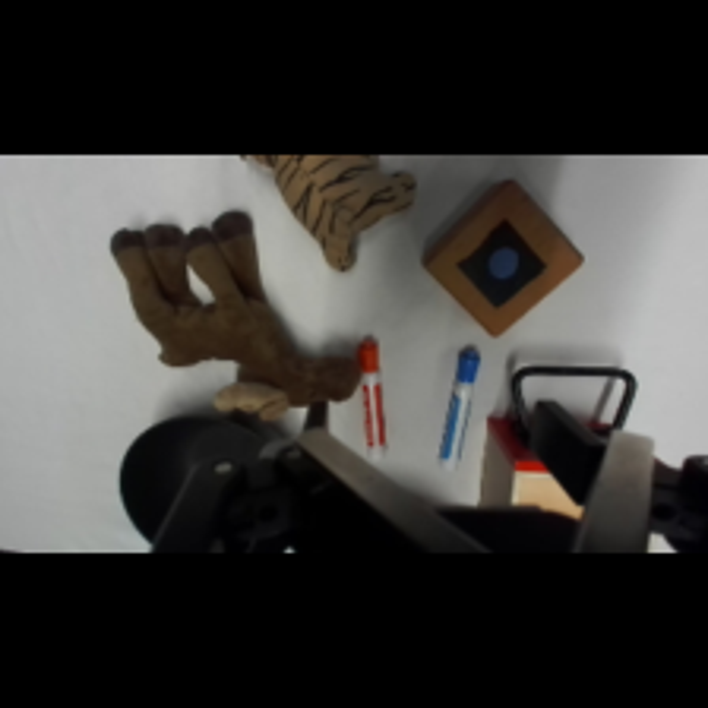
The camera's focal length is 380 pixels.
> Could you estimate how far the spot at (472, 418) is from the camera?
A. 19cm
B. 38cm
B
> For this image, determine the depth of the spot at (90, 241).
A. 64cm
B. 36cm
C. 205cm
D. 114cm
B
> 20cm — is the spot at (595, 308) closer than that to the camera?
A. Yes
B. No
B
> How far is the spot at (251, 210) from me, looking through this camera?
A. 69cm
B. 34cm
B
> Estimate the distance that separates the spot at (251, 210) and the spot at (472, 418).
A. 7cm
B. 29cm
C. 14cm
B
